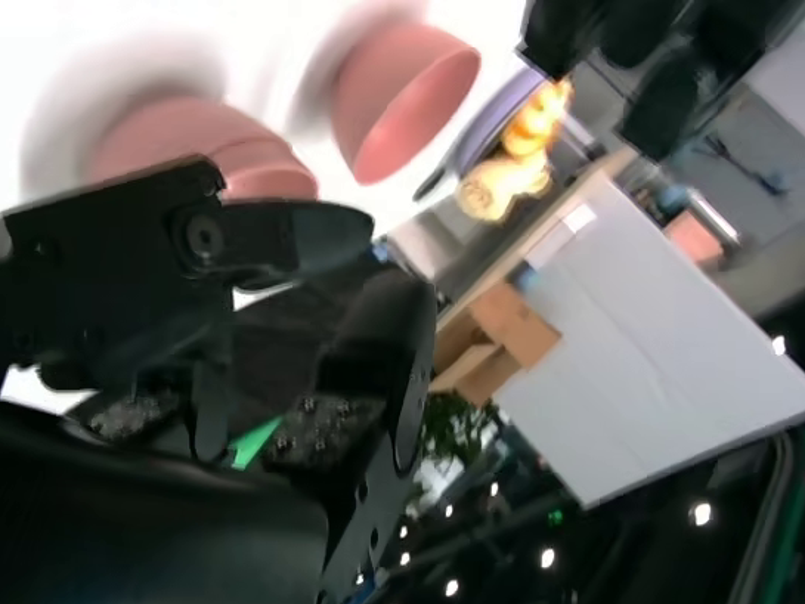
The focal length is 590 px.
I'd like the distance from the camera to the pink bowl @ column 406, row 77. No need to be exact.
Roughly 36 cm from the viewpoint.

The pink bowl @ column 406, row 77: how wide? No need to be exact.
About 10 cm, judging by the image.

